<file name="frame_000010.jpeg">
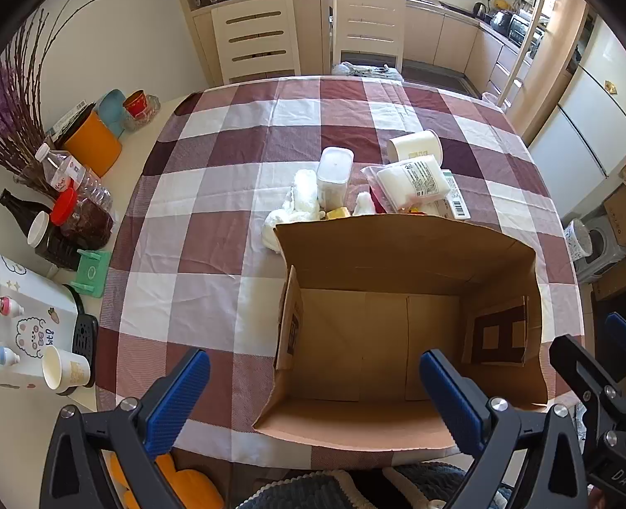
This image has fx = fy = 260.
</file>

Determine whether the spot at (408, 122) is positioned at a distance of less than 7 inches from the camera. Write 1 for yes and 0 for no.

0

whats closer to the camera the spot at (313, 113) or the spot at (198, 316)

spot at (198, 316)

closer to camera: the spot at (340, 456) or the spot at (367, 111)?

spot at (340, 456)

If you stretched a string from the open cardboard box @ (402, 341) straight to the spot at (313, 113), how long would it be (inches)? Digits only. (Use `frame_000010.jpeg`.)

15

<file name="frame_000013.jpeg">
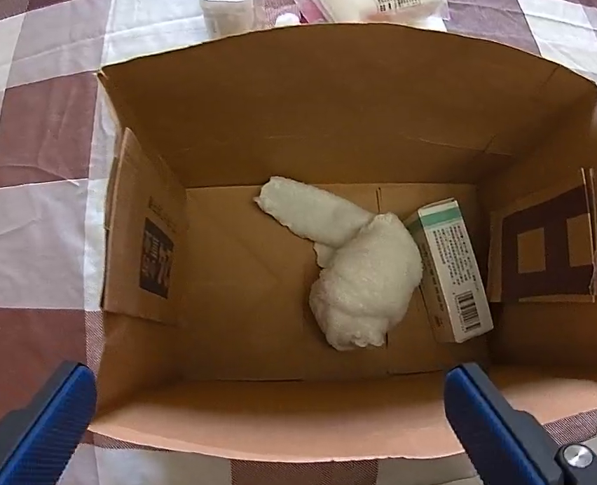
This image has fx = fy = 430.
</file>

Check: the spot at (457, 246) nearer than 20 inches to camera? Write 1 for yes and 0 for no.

1

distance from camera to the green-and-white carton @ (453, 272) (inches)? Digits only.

11

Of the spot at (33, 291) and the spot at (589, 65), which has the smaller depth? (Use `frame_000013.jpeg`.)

spot at (33, 291)

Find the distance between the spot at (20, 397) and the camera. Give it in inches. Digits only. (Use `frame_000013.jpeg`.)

11

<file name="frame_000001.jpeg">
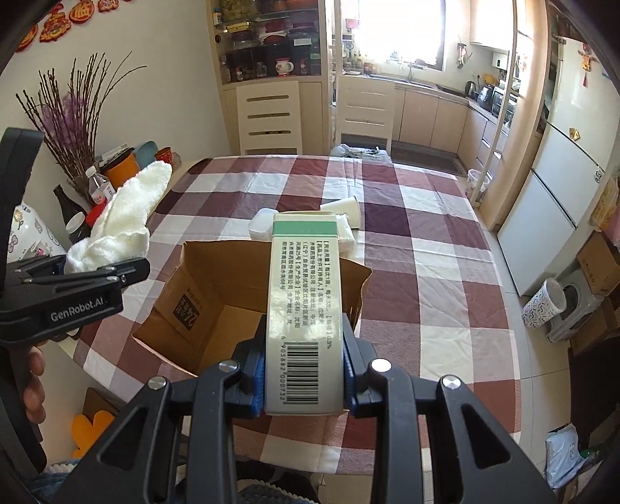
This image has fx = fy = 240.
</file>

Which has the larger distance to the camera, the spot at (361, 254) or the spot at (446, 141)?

spot at (446, 141)

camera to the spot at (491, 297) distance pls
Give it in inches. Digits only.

16

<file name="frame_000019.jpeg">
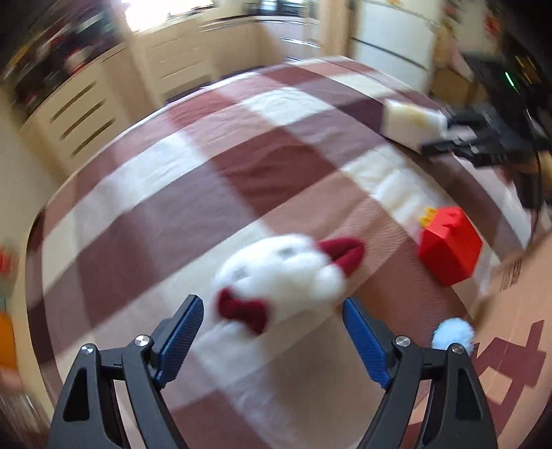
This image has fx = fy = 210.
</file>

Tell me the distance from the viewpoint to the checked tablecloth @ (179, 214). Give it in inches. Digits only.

8

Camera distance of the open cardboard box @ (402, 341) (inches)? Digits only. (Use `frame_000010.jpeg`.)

11

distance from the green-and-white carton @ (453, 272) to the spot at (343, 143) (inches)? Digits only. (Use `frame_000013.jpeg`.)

4

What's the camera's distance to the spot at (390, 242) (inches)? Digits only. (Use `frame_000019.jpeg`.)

7

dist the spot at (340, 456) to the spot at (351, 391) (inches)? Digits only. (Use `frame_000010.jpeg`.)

3

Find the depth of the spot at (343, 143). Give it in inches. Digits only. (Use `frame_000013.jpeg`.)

10

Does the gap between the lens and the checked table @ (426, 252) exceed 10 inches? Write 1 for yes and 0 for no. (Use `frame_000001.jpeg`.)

1

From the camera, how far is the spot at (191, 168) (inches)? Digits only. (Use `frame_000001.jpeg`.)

28

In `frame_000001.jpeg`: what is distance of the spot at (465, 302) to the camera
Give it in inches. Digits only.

16

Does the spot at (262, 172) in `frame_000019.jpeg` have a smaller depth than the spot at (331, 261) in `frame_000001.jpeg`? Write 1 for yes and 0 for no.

0

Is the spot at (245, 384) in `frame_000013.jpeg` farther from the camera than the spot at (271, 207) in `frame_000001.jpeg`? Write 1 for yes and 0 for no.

0

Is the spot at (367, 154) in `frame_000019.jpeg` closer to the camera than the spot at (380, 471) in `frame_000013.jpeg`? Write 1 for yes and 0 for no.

1

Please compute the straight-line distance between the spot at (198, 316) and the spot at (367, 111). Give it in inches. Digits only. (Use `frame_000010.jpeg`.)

16

